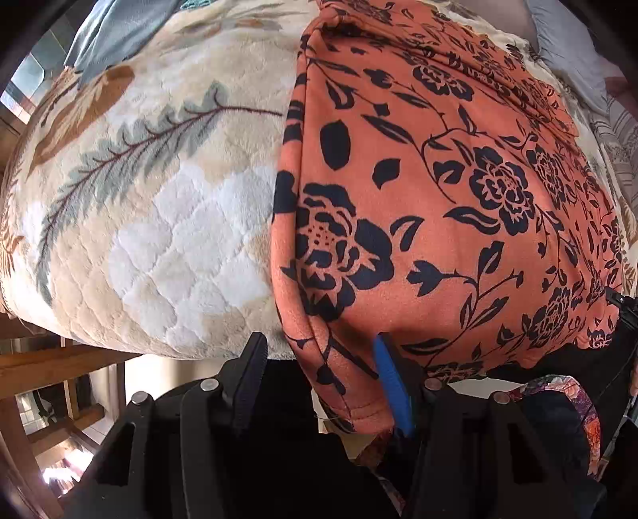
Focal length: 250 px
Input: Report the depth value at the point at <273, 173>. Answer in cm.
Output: The camera is 11.7 cm from the point at <273, 173>.
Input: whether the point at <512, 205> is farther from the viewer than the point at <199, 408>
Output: Yes
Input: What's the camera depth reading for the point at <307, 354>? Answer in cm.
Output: I'd estimate 11.2 cm.
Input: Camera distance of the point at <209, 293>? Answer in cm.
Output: About 12.1 cm.
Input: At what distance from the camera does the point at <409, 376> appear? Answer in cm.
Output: About 8.2 cm.
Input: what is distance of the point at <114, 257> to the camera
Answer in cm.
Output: Around 11.1 cm.
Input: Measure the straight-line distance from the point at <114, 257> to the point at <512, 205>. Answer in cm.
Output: 27.0 cm or so.
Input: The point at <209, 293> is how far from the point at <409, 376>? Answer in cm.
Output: It comes to 10.4 cm.
